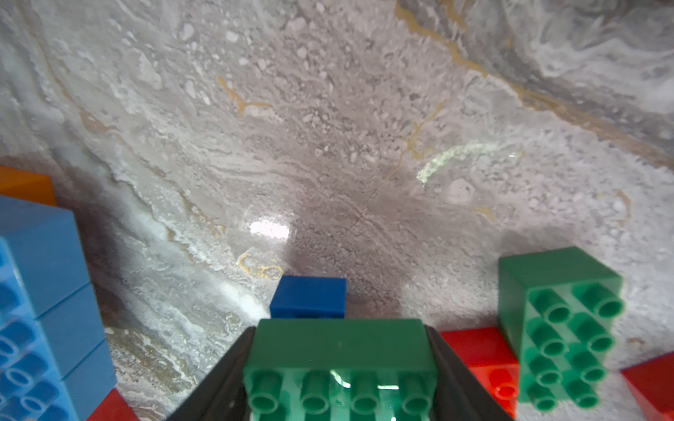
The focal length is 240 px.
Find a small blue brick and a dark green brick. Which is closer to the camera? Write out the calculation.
Small blue brick: pixel (308, 296), depth ≈ 10.4 cm
Dark green brick: pixel (339, 352), depth ≈ 8.0 cm
Comparison: 8.0 < 10.4
Answer: dark green brick
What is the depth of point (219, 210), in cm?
10.5
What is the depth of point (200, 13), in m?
0.079
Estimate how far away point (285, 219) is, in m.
0.105
